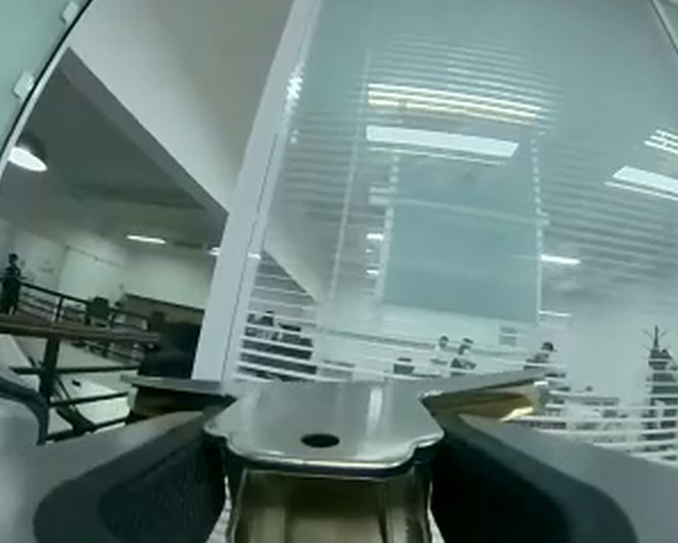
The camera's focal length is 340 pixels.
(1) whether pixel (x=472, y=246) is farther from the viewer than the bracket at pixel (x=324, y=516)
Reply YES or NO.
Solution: YES
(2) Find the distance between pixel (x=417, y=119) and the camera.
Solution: Pixel (x=417, y=119) lies at roughly 0.66 m from the camera.
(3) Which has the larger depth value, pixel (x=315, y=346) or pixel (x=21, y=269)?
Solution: Of pixel (x=315, y=346) and pixel (x=21, y=269), the one with the larger depth is pixel (x=21, y=269).
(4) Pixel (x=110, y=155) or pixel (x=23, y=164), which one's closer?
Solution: Comparing how far pixel (x=23, y=164) and pixel (x=110, y=155) are from the camera, the nearer is pixel (x=23, y=164).
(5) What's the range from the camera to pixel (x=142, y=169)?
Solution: Measured from the camera, pixel (x=142, y=169) is 4.53 m away.
